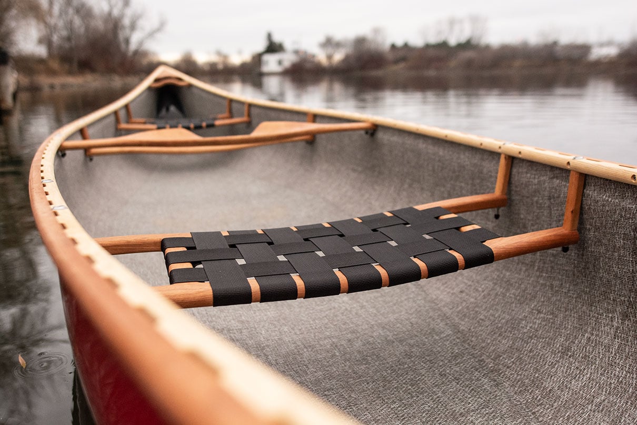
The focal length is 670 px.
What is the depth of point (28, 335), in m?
1.288
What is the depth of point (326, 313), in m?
1.201
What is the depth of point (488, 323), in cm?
112.0
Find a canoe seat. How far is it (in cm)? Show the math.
Location: (341, 249)
Edges: (112, 253), (578, 218)
Span in the image = √((578 - 112)² + (253 - 218)²) = 467 px
Real span ≈ 69.4 cm
Depth = focal length × real span / span in the image = 670 × 69.4 / 467 = 99.6 cm
